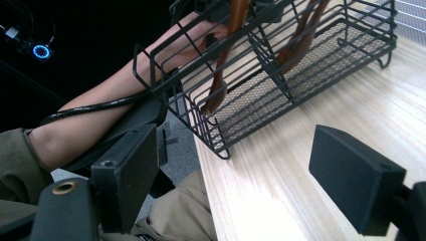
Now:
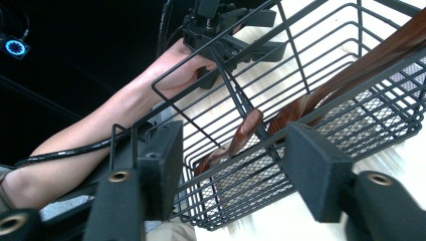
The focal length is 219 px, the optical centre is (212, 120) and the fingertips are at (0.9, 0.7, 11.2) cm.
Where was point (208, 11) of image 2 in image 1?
out of view
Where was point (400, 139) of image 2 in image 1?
[376, 56]
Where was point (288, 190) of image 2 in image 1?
[287, 108]
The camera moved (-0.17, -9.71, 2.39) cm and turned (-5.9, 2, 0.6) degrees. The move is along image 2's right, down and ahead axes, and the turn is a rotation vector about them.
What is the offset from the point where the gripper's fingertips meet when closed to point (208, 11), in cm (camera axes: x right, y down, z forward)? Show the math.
In image 1: out of view, so can't triangulate
Depth by eye ~ 26.1 cm
Right of the camera = (x - centre x) * depth / focal length = (208 - 212) * 26.1 / 219 = -0.5 cm
Down from the camera = (y - centre y) * depth / focal length = (11 - 120) * 26.1 / 219 = -13.0 cm
Offset = (right, down, depth) - fingertips = (-0.5, -13.0, 26.1) - (0.9, 0.7, 11.2) = (-1.4, -13.7, 14.9) cm
Between the fingers? no
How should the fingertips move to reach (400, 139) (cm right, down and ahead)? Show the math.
In image 1: (376, 56)
Lens distortion: small
With the camera's turn undone = (376, 56) rotated by (5.9, -2, -0.6) degrees = (369, 31)
Parallax in y = 31 - 139 = -108 px
Pixels from centre = 31 - 120 = -89 px
Depth = (focal length * move down - pixels from centre * move ahead) / parallax = (219 * (-9.71) - (-89) * 2.39) / (-108) = (-2126.49 - (-212.71)) / (-108) = -1913.78 / (-108) = 17.7 cm
Right of the camera = (x - centre x) * depth / focal length = (400 - 212) * 17.7 / 219 = 15.2 cm
Down from the camera = (y - centre y) * depth / focal length = (139 - 120) * 17.7 / 219 = 1.5 cm
Offset = (right, down, depth) - fingertips = (15.2, 1.5, 17.7) - (0.9, 0.7, 11.2) = (14.3, 0.8, 6.5) cm
Between the fingers? no
